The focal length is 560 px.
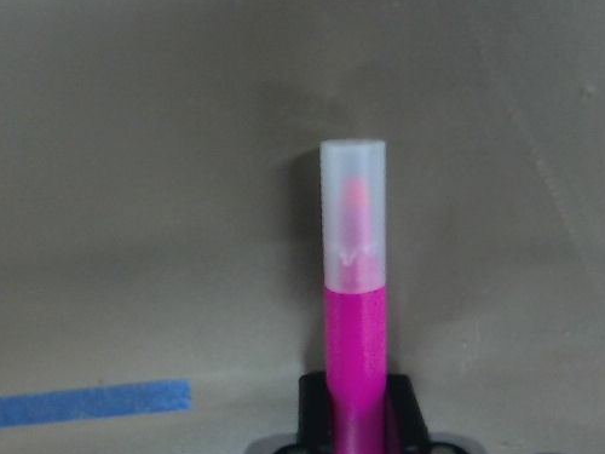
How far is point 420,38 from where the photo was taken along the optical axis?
134 millimetres

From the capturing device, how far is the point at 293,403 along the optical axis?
161 mm

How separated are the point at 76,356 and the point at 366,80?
4.41 inches

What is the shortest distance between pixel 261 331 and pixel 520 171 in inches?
3.17

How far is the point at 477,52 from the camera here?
5.28 inches

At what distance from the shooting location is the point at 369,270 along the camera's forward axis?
0.139 meters

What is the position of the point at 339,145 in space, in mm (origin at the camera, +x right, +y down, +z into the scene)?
(9, -20, 135)

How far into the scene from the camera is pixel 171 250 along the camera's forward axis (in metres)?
0.153

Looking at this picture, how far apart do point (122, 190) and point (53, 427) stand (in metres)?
0.077

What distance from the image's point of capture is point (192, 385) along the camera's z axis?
163 mm

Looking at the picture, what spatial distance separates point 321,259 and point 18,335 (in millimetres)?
90

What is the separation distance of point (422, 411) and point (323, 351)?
0.107ft

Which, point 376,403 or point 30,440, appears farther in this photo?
point 30,440

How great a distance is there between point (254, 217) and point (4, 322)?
8.0cm

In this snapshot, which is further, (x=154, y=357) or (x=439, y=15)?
(x=154, y=357)

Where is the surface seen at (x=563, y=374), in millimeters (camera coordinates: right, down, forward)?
(71, 40, 152)

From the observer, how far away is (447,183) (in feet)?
0.467

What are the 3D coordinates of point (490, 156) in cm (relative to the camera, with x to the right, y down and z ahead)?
(4.7, -1.8, 14.0)

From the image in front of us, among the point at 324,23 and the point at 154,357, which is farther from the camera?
the point at 154,357

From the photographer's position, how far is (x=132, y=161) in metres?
0.148

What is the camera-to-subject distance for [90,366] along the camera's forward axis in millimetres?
164
